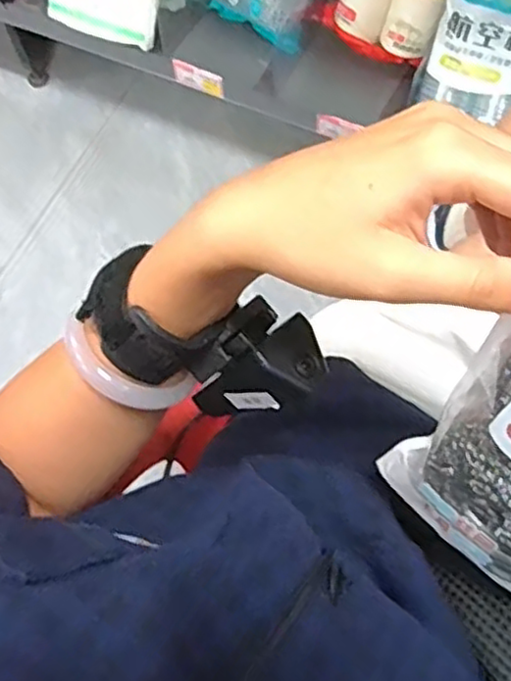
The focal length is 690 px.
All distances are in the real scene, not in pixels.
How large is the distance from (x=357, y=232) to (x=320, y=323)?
295mm

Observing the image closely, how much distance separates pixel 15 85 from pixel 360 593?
1.037 metres

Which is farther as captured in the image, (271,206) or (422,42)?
(422,42)

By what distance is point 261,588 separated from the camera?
0.765ft

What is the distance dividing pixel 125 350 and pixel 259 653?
125 millimetres

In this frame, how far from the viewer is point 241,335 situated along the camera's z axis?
0.297 m

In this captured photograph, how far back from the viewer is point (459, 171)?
202 mm

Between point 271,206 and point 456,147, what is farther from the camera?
point 271,206

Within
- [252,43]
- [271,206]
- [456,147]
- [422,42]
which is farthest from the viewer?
[252,43]

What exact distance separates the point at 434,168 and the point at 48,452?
22.9cm

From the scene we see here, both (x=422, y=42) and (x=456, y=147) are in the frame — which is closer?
(x=456, y=147)

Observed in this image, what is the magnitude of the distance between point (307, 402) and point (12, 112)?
2.739ft

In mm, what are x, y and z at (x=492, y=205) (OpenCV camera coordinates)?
(74, -42, 206)

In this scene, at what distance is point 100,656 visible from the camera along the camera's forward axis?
0.200m

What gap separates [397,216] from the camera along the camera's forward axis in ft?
0.697

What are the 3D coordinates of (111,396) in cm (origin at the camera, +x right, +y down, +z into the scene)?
(-6.4, 2.4, 32.1)

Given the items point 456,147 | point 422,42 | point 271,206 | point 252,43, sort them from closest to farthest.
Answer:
point 456,147
point 271,206
point 422,42
point 252,43

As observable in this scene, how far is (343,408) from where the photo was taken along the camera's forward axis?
42.1 centimetres

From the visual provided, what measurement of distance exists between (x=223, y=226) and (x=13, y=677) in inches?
5.66

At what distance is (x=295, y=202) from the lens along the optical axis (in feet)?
0.736

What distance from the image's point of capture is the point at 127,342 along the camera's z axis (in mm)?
282

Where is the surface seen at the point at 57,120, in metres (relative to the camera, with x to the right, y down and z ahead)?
(-0.297, -0.336, 1.037)

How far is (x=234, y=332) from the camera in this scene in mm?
296
